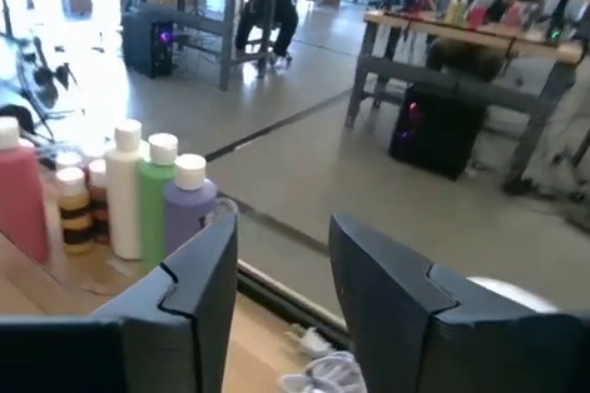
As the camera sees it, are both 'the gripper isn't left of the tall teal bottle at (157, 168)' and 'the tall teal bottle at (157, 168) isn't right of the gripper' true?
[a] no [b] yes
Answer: b
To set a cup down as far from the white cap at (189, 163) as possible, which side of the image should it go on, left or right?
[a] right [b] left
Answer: a
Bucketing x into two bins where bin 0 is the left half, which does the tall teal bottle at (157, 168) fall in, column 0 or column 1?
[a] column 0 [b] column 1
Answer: a
